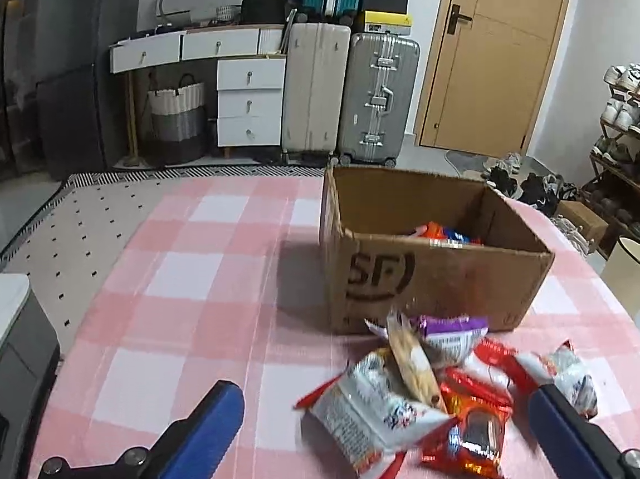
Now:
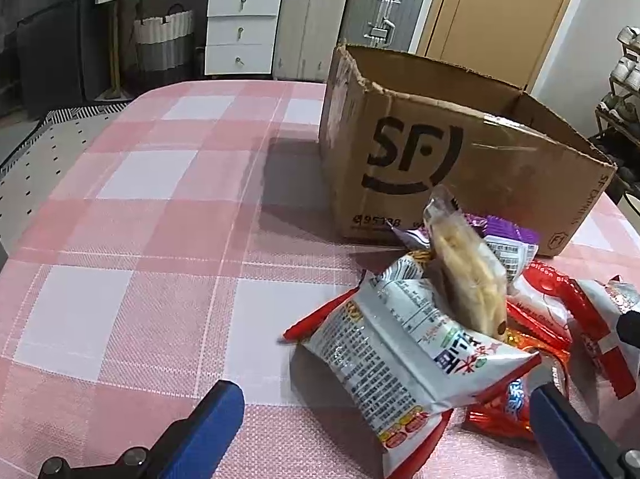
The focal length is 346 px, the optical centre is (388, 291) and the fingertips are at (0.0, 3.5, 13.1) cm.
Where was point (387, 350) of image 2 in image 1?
[356, 415]
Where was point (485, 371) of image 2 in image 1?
[418, 427]
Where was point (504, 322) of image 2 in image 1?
[440, 394]
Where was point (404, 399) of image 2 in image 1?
[367, 444]
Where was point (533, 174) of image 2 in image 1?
[477, 275]
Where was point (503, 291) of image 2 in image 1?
[443, 372]
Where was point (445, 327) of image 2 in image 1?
[390, 400]
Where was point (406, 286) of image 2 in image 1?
[368, 376]
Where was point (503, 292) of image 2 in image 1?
[438, 374]
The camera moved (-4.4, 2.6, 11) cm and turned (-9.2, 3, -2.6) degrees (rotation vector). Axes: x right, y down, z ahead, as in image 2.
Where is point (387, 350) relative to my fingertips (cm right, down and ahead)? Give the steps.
Same point in image 1: (356, 415)
Lens distortion: small
With the camera's turn undone = (356, 415) rotated by (9.2, -3, 2.6) degrees = (335, 354)
Shift in x = 335 - 387 = -52 px
Pixels from centre = 335 - 388 = -53 px
Depth = (focal length × move right - pixels from centre × move ahead) / shift = (346 × (-4.4) - (-53) × 11) / (-52) = (-1522.4 - (-583)) / (-52) = -939.4 / (-52) = 18.1 cm
Right of the camera = (x - centre x) × depth / focal length = (387 - 388) × 18.1 / 346 = -0.1 cm
Down from the camera = (y - centre y) × depth / focal length = (350 - 291) × 18.1 / 346 = 3.1 cm
From the fingertips = (right, down, depth) - fingertips = (-0.1, 3.1, 18.1) - (0.0, 3.5, 13.1) = (-0.1, -0.4, 5.0) cm
If I closed now, would that point be between the fingertips? no
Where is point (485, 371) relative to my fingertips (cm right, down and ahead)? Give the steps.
Same point in image 1: (418, 427)
Lens distortion: small
With the camera's turn undone = (418, 427) rotated by (9.2, -3, 2.6) degrees = (394, 367)
Shift in x = 394 - 485 = -91 px
Pixels from centre = 394 - 388 = 6 px
Depth = (focal length × move right - pixels from centre × move ahead) / shift = (346 × (-4.4) - 6 × 11) / (-91) = (-1522.4 - 66) / (-91) = -1588.4 / (-91) = 17.5 cm
Right of the camera ≈ 5.2 cm
Down from the camera ≈ 4.3 cm
From the fingertips = (right, down, depth) - fingertips = (5.2, 4.3, 17.5) - (0.0, 3.5, 13.1) = (5.2, 0.8, 4.4) cm
If I closed now, would that point be between the fingertips? no
